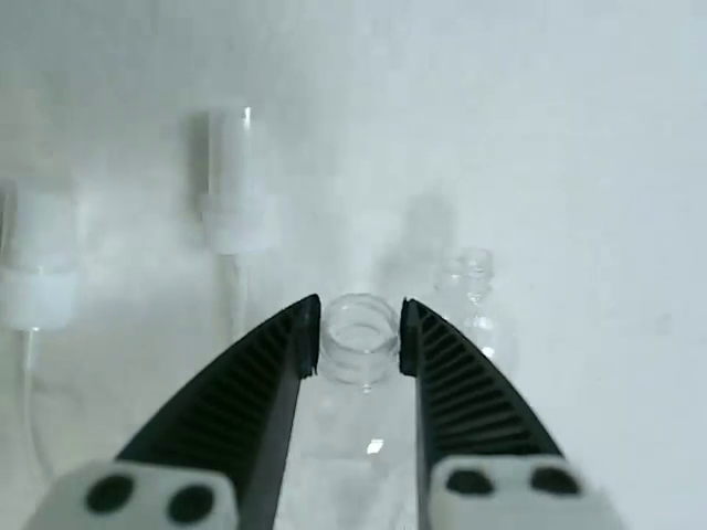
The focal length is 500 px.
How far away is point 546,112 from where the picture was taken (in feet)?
0.563

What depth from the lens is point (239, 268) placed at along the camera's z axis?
16.9 centimetres

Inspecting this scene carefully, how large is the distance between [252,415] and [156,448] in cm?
1.7

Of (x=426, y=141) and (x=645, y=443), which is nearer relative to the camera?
(x=426, y=141)

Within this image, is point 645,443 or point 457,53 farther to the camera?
point 645,443

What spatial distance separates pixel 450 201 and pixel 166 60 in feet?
0.327

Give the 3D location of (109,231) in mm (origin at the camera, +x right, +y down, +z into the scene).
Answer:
(-79, -11, 156)

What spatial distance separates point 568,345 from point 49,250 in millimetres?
185

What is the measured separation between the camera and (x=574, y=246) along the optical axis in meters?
0.187

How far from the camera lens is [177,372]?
0.573ft

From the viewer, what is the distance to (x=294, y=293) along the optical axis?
17.2cm

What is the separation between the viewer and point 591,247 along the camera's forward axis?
0.188m

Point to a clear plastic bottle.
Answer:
(361, 341)

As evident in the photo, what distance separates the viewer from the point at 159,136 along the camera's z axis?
153 millimetres

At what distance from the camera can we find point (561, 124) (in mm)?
174

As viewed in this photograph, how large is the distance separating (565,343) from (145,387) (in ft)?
0.516

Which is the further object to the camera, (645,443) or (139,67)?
(645,443)

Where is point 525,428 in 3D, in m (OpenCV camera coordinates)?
(0.029, 0.030, 0.091)
